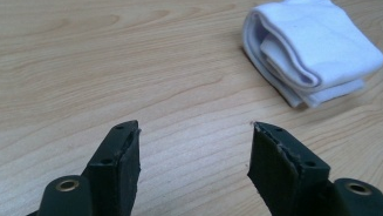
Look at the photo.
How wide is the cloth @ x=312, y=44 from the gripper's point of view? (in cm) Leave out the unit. 9.5
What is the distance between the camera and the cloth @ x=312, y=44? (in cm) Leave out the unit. 18.8
